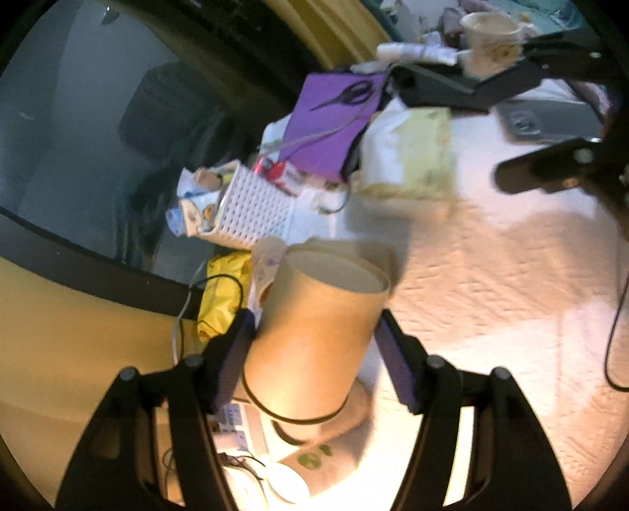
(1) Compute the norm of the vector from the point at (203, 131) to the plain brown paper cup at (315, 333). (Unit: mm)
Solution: The point at (203, 131) and the plain brown paper cup at (315, 333) sit about 579 millimeters from each other.
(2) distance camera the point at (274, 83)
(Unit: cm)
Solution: The estimated depth of the point at (274, 83) from the camera is 60.9 centimeters.
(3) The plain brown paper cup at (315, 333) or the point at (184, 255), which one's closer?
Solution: In the depth comparison of the point at (184, 255) and the plain brown paper cup at (315, 333), the closer one is the plain brown paper cup at (315, 333).
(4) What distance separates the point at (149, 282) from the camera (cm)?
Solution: Seen from the camera, the point at (149, 282) lies at a depth of 29.2 centimeters.
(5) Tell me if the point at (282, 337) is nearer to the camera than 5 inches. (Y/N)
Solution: Y
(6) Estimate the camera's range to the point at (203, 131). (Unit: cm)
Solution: Looking through the camera, the point at (203, 131) is about 48.6 centimeters away.
